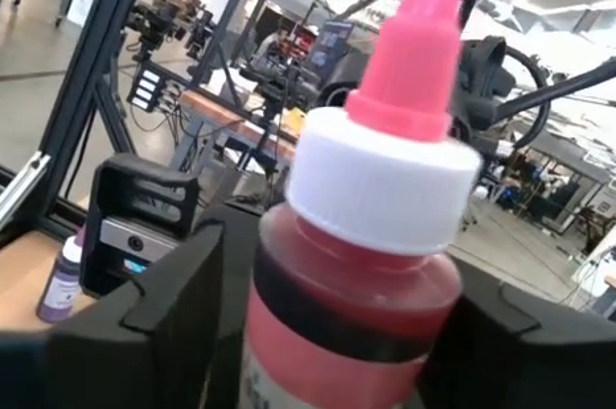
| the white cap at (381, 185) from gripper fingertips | 4.8 cm |
